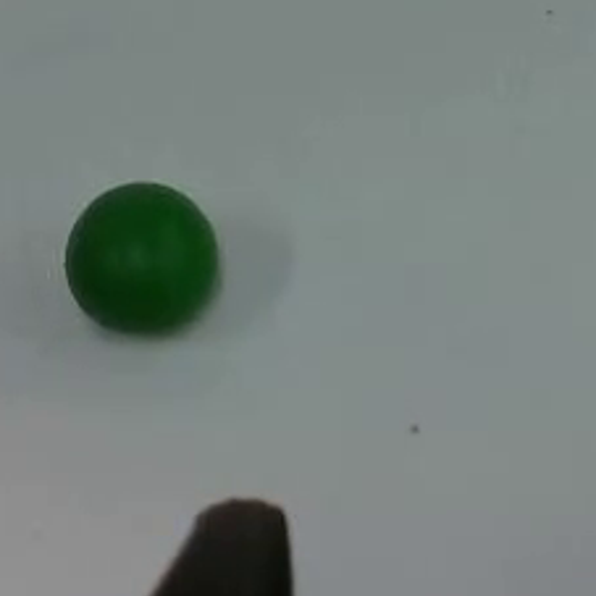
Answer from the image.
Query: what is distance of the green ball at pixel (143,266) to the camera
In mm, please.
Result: 454 mm
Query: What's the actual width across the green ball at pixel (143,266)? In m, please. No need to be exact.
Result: 0.04 m
